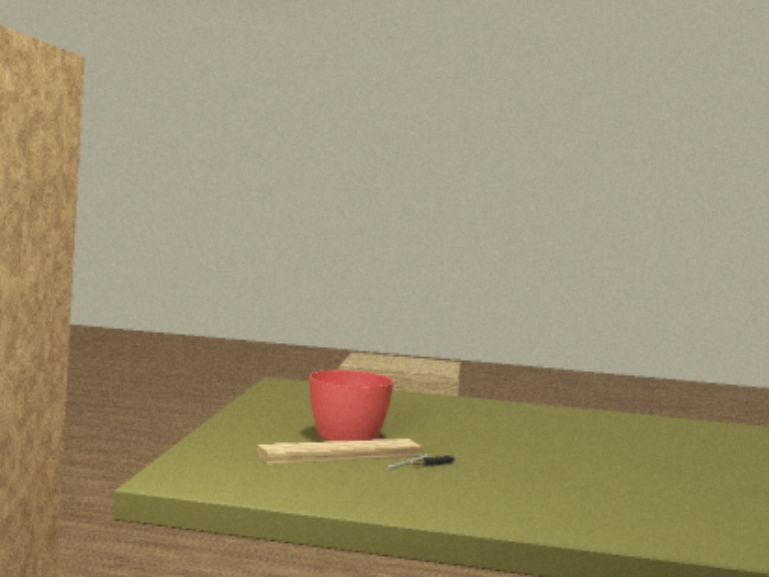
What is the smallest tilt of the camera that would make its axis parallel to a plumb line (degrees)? About 85°
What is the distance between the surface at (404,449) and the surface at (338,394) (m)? About 0.097 meters
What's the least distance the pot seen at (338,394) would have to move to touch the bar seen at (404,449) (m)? About 0.025 meters
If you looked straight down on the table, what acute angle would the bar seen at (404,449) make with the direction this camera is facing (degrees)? About 64°
